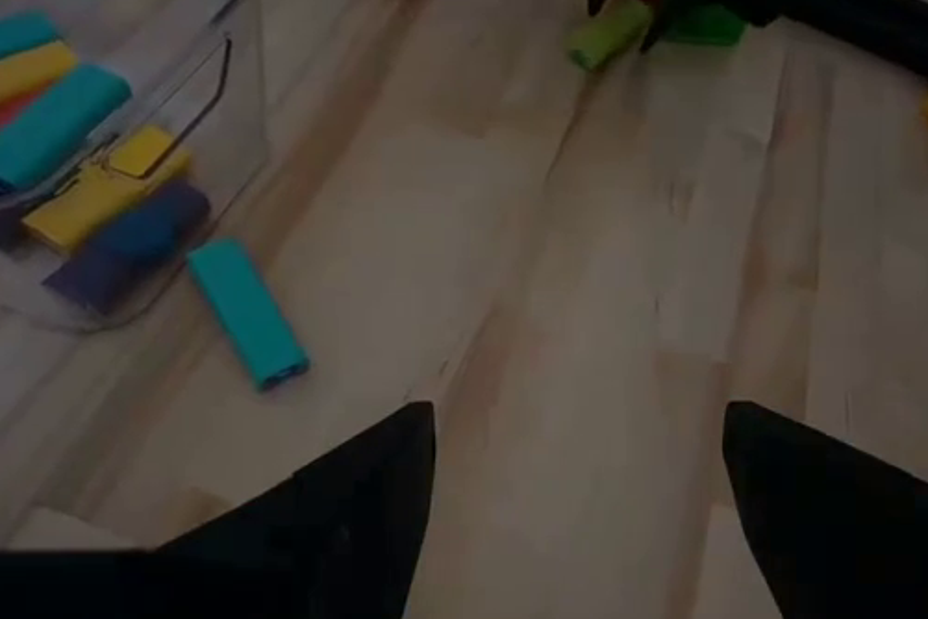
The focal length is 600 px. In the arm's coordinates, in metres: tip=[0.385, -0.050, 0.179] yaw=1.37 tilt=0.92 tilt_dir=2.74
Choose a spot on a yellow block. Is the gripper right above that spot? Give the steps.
Yellow block: at (104, 193)
Going straight down, the gripper lands at: (456, 581)
Error right in the image ≈ -0.181 m
Error up in the image ≈ 0.159 m
Image right, in the arm's axes = (cos(yaw), sin(yaw)) = (cos(1.37), sin(1.37)) = (0.199, 0.980)
Image up, in the arm's axes = (-sin(yaw), cos(yaw)) = (-0.980, 0.199)
Move = error right × image right + error up × image up = -0.181 × (0.199, 0.980) + 0.159 × (-0.980, 0.199) = (-0.192, -0.146) m
Goal = tip + move = (0.385, -0.050) + (-0.192, -0.146) = (0.193, -0.196) m
Length of the move = √((-0.192)² + (-0.146)²) = 0.241 m
Lined up (within 0.02 m)? 0.241 ≥ 0.02, so no
